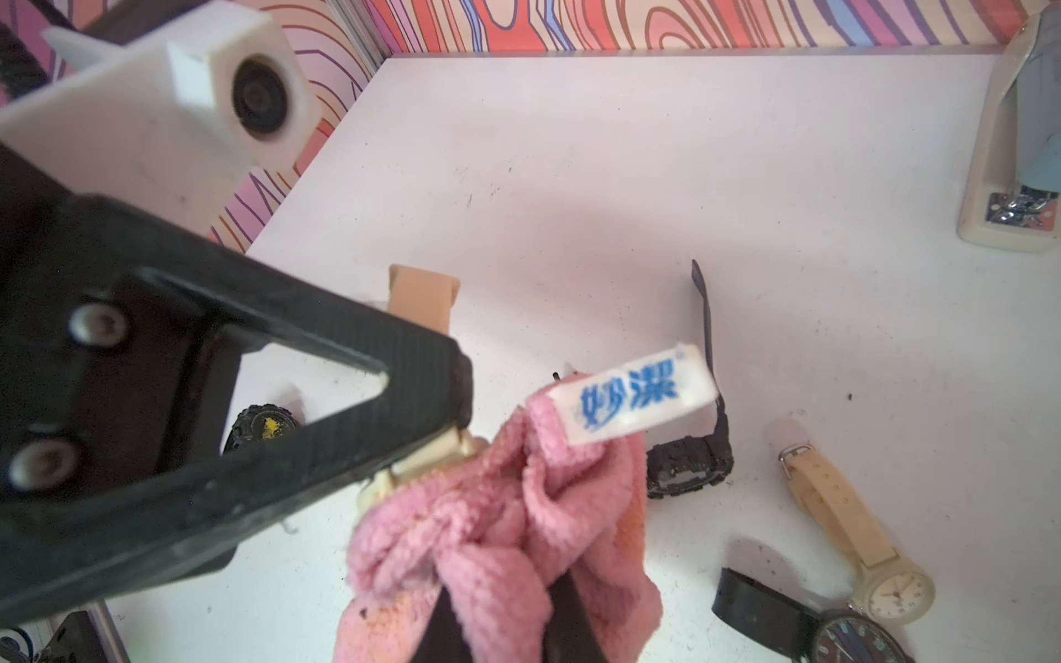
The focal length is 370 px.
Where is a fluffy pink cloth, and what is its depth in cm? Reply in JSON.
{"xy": [532, 512], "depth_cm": 7.4}
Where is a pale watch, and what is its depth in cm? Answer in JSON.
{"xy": [893, 595], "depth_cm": 17.1}
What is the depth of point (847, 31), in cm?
33.0
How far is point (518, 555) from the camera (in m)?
0.070
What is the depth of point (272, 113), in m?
0.119
